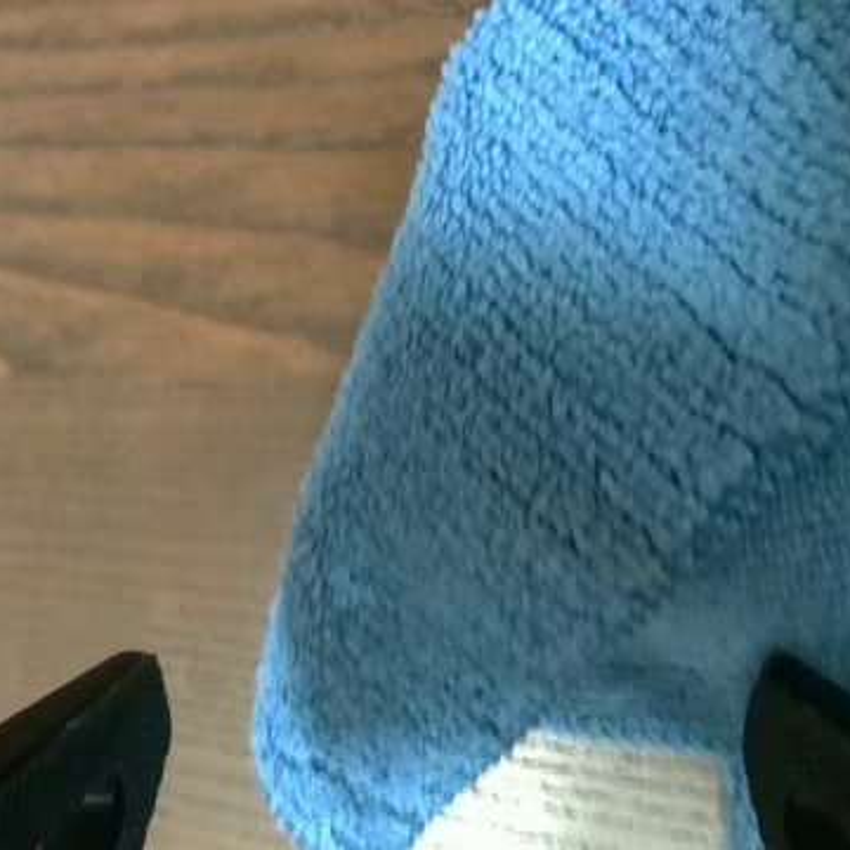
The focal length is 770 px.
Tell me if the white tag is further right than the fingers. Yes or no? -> yes
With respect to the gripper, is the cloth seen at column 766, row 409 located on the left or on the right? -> right
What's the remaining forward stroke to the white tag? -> 1.4 centimeters
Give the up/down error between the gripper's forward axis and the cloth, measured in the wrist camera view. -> 3.8 centimeters up
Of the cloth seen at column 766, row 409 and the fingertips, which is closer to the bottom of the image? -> the fingertips
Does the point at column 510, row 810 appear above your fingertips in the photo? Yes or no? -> no
